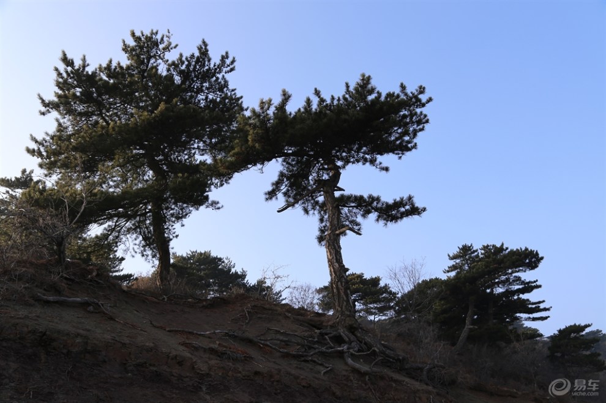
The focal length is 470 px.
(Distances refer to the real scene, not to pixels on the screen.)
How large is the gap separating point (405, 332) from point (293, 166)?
46.7 ft

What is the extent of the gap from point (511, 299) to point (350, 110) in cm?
2353

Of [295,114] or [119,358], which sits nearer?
[119,358]

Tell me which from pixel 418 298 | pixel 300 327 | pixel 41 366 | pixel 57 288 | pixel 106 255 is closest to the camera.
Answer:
pixel 41 366

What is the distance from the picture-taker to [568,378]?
96.0ft

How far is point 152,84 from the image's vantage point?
53.6 feet

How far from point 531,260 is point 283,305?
71.1 feet

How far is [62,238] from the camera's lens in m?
9.58

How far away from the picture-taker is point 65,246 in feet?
32.4

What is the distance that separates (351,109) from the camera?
1259cm

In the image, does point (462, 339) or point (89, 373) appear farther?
point (462, 339)

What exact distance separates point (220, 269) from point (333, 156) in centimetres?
2179

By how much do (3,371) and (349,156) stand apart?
10.3 m

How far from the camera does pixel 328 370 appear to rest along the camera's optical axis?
9.59 meters

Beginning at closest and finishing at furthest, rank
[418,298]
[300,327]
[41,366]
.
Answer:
[41,366] → [300,327] → [418,298]

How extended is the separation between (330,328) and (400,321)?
17649 mm

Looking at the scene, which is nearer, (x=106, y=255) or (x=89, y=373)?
(x=89, y=373)

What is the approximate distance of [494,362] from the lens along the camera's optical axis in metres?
27.3

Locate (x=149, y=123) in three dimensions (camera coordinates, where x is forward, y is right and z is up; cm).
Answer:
(1473, -485, 245)

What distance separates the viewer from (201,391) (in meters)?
6.95

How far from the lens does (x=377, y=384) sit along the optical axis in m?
9.75

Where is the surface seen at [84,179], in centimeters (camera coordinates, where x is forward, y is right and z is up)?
(1383, -647, 65)

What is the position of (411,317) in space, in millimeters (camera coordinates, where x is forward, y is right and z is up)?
(25188, 5821, -6233)
